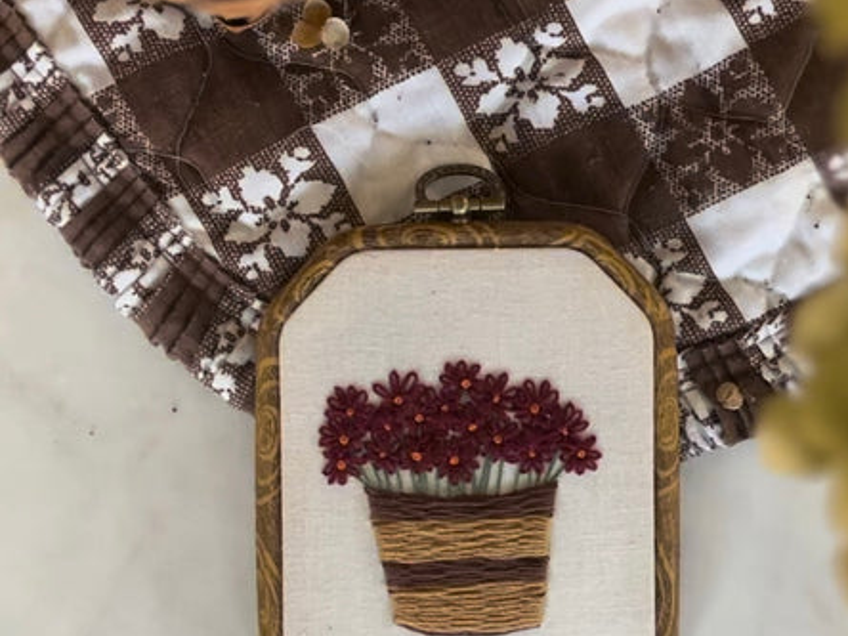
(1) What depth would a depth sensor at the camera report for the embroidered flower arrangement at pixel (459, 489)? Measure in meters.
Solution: 0.519 m
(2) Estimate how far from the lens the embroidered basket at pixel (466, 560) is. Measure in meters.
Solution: 0.518 m
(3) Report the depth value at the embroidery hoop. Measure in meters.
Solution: 0.516 m
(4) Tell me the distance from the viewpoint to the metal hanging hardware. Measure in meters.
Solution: 0.519 m
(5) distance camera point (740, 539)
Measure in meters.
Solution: 0.550 m
